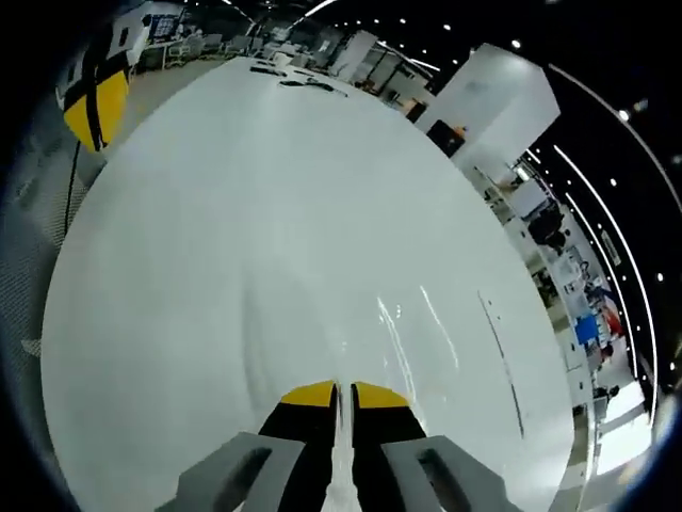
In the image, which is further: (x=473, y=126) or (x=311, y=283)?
(x=473, y=126)

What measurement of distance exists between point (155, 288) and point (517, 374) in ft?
1.791

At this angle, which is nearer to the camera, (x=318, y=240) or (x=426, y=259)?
(x=318, y=240)

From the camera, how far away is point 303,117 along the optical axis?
0.424 meters

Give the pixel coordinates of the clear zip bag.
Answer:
[410,320]

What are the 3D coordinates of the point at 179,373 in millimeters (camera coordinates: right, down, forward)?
(-110, 67, 114)

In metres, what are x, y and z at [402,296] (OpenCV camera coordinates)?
(0.071, 0.023, 0.256)

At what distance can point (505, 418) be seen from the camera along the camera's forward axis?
0.234 m

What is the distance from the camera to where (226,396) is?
4.87 inches

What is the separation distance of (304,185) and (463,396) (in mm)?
338

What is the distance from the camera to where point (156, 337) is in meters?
0.117

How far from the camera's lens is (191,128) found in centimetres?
24.0

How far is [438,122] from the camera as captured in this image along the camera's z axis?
1939 mm

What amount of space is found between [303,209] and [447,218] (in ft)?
1.203

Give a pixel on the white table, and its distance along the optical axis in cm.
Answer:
(234, 213), 20.5 cm

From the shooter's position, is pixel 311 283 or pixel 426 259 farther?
pixel 426 259

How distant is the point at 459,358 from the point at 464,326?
0.057 metres

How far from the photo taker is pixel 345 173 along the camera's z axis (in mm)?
350

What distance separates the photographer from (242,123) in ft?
0.998
